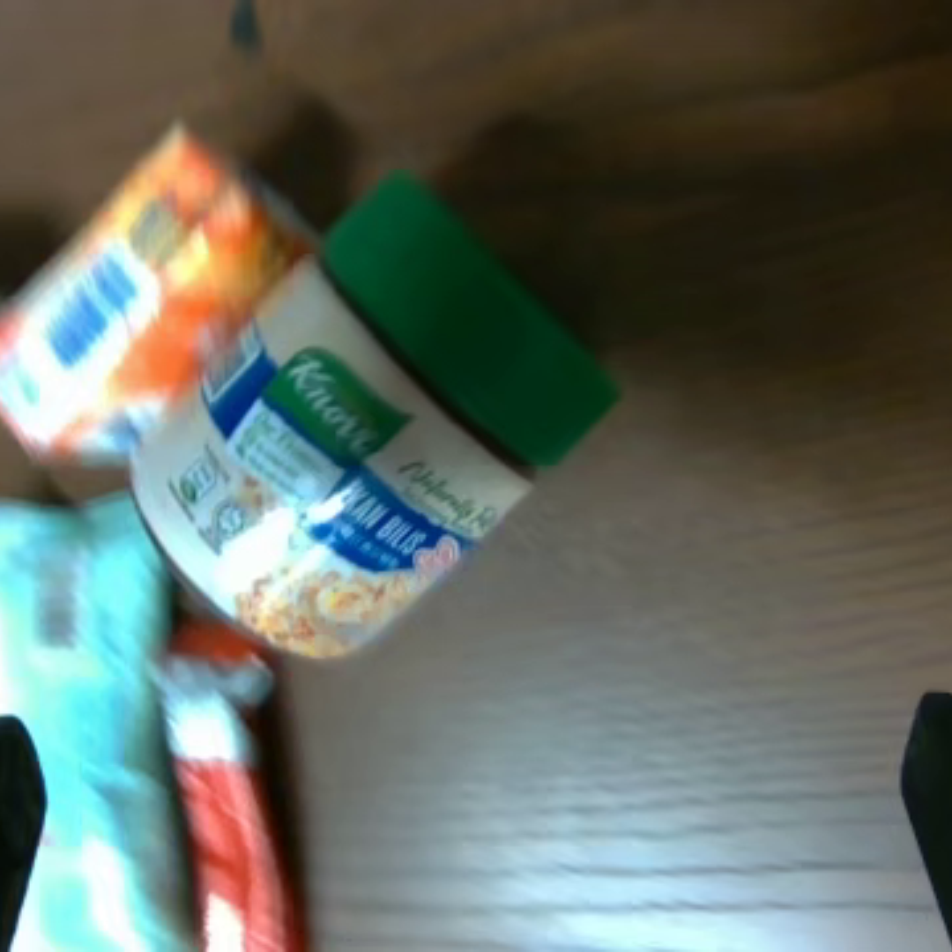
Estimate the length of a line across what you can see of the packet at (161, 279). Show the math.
Physical span ≈ 7.5 cm
Edges: (17, 435), (249, 185)
Span in pixels = √((249 − 17)² + (435 − 185)²) = 341 px
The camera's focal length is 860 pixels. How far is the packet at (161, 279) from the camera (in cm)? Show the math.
Depth = focal length × physical span / span in pixels = 860 × 7.5 / 341 = 18.9 cm
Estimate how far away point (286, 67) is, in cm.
22.9
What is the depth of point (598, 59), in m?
0.206
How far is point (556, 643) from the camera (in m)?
0.206
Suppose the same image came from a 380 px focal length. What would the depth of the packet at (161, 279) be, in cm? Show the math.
Depth = focal length × physical span / span in pixels = 380 × 7.5 / 341 = 8.4 cm
